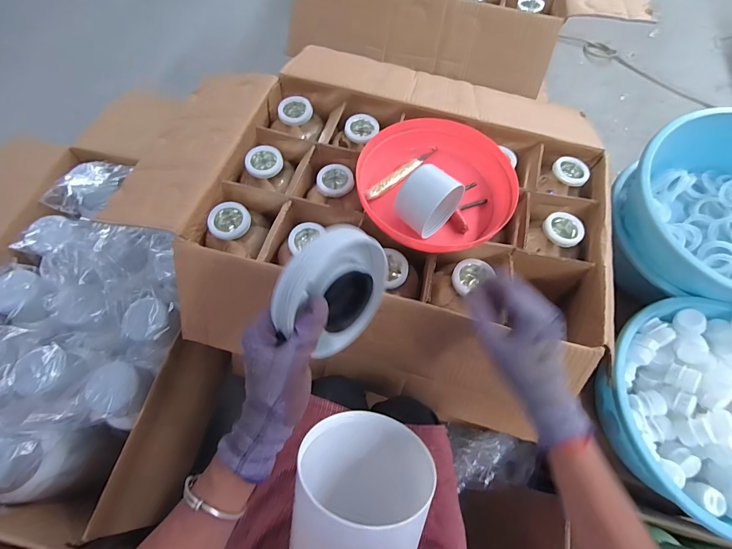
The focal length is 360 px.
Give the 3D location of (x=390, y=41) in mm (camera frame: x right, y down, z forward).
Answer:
(54, -509, 785)

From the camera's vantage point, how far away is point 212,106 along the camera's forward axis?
2.068 feet

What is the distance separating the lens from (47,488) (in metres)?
0.614

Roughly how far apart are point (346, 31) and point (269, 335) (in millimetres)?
741

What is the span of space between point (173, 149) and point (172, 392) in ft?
1.377

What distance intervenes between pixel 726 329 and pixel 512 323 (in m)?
0.548

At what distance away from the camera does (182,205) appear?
52.1cm

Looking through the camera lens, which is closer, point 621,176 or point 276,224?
point 276,224

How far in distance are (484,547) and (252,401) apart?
53.6 centimetres

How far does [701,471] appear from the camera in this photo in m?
0.582

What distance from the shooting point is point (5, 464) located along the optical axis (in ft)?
1.738

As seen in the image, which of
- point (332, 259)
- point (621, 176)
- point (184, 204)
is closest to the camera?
point (332, 259)

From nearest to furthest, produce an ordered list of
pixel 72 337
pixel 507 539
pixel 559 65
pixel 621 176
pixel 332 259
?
pixel 332 259 → pixel 507 539 → pixel 72 337 → pixel 621 176 → pixel 559 65

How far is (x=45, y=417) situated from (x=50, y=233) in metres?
0.348

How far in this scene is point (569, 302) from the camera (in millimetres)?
584

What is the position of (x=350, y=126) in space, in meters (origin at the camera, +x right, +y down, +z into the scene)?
(-0.027, -0.253, 0.616)

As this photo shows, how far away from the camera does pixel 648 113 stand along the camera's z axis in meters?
1.366

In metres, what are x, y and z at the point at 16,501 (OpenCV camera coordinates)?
(-0.561, 0.364, 0.578)

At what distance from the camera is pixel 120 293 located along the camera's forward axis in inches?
26.37

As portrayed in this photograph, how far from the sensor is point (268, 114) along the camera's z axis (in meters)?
0.656

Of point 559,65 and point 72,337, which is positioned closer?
point 72,337

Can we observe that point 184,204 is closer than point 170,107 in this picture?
Yes

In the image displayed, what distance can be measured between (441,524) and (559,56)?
1.784 metres
